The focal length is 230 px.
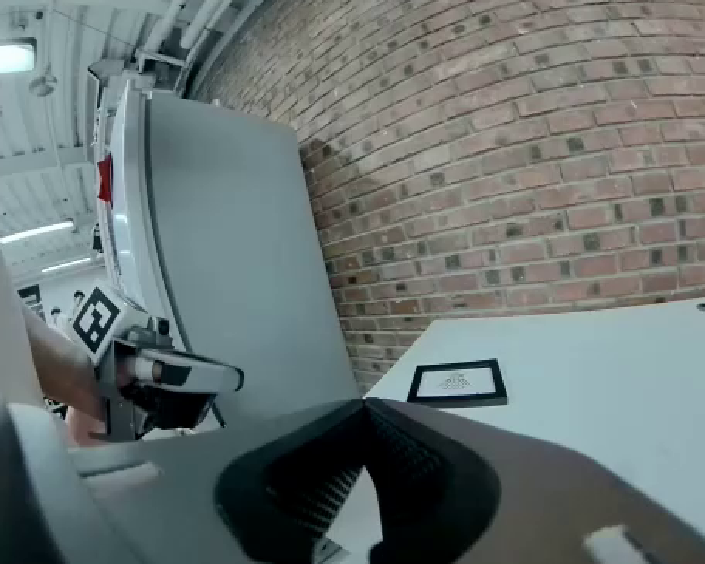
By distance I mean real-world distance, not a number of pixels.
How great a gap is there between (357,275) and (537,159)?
0.640m

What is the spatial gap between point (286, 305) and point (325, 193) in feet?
1.409

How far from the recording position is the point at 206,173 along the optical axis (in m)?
0.512

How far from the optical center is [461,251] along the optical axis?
596 mm

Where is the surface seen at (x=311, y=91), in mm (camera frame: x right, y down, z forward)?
(-166, -723, 750)

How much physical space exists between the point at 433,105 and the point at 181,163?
2.173 feet

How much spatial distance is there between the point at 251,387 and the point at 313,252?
0.449 meters

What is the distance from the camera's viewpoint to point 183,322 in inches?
17.47

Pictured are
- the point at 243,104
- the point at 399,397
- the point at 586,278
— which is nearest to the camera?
the point at 399,397

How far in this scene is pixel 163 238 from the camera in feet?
1.404

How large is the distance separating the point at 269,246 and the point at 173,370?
501 mm

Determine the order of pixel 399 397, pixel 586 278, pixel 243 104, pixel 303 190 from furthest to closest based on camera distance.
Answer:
pixel 243 104 > pixel 303 190 > pixel 586 278 > pixel 399 397

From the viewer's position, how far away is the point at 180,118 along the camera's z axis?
45.1 centimetres

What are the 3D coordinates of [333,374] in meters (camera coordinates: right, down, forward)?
(-0.069, 0.319, 0.772)

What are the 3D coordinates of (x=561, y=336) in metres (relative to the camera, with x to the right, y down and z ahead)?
(0.434, 0.112, 0.372)

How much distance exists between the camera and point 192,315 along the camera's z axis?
461 mm

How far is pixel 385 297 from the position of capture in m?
0.778

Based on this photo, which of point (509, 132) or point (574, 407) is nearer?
point (574, 407)

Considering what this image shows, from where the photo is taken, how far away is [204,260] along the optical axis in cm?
49.9

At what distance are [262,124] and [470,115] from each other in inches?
24.39

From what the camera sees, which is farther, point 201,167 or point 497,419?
point 201,167

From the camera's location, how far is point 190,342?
17.68 inches

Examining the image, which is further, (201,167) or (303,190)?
(303,190)
